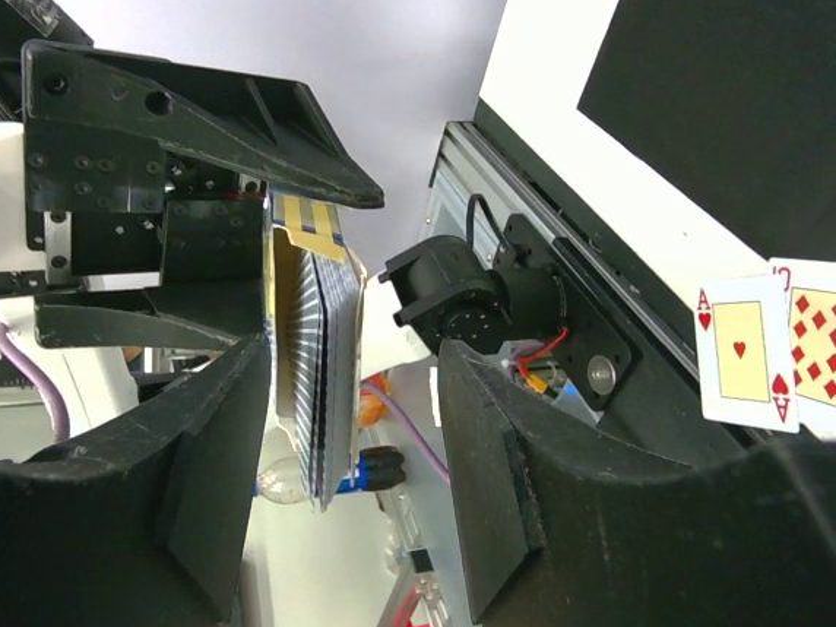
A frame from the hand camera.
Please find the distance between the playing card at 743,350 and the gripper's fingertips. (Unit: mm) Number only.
300
